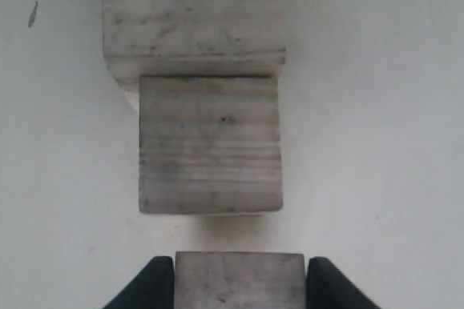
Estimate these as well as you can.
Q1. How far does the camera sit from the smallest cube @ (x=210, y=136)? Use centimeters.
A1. Approx. 13.6 centimeters

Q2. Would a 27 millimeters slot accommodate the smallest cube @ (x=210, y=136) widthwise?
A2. No

